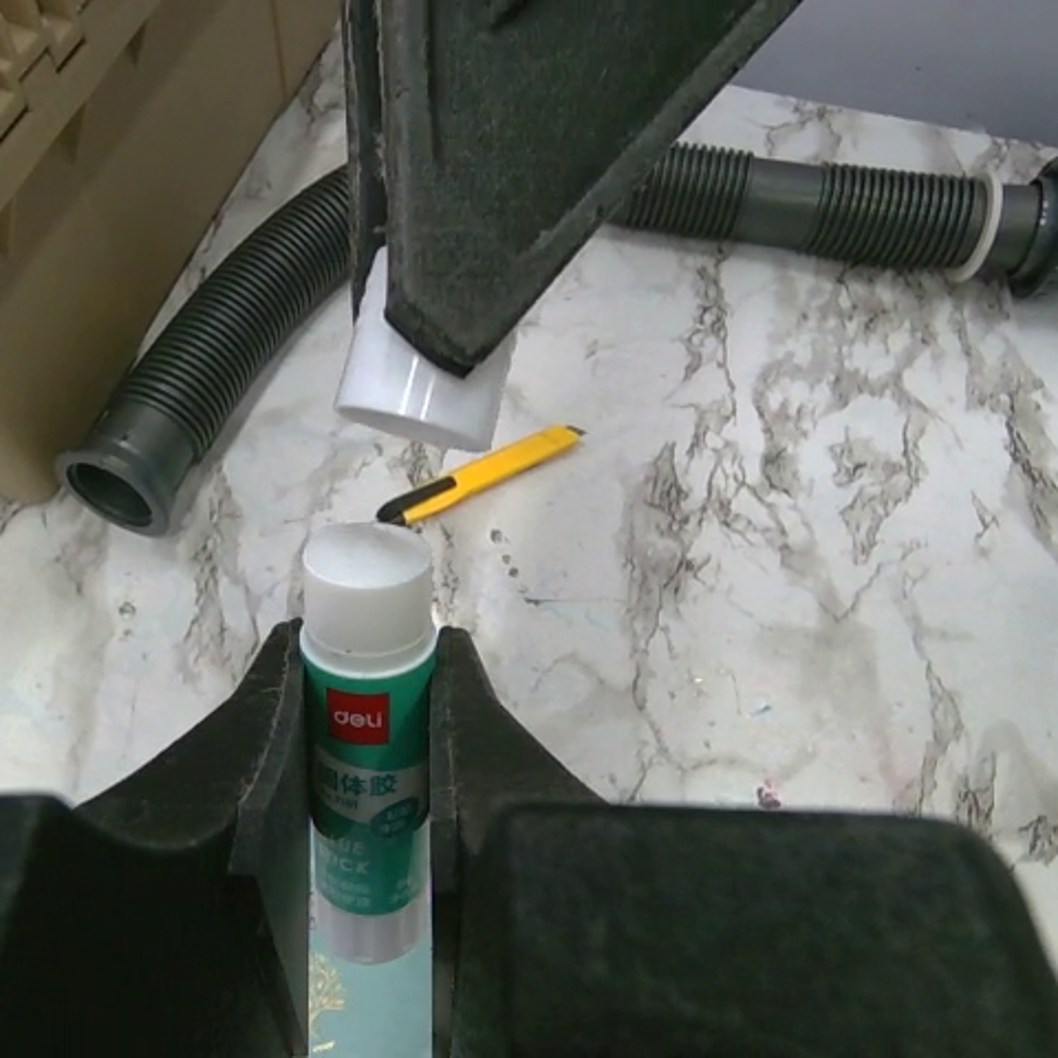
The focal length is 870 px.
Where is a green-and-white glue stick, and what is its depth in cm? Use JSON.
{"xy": [371, 633], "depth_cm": 11.3}
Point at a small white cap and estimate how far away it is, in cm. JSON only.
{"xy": [364, 571], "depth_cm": 11.2}
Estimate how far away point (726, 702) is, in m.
0.358
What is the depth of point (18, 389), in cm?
34.6
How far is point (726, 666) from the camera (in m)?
0.365
